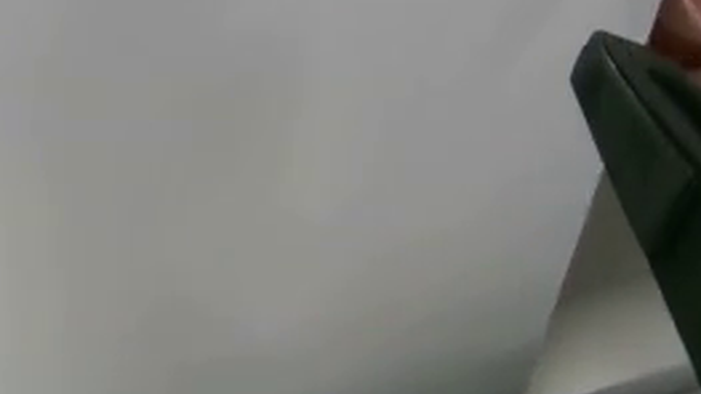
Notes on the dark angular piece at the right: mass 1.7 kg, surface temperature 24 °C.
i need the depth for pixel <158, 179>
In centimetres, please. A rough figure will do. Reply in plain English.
I'd estimate 36 cm.

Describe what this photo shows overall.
Most of the view is a blurry, plain pale grey surface. A dark, angular piece that looks like part of a gripper comes in from the right, with a bit of something reddish-brown at the top right corner. Below the dark piece is a lighter, greyish area with a slanted edge.

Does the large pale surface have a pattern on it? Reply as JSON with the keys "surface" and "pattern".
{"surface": "large pale grey area", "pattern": "none visible, plain with soft shading"}

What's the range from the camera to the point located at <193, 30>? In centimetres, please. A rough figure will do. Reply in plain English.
It's about 32 cm away.

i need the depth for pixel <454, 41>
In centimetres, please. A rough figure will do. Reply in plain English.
Its depth is about 39 cm.

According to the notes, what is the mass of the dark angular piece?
1.7 kg

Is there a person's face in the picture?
No, there isn't.

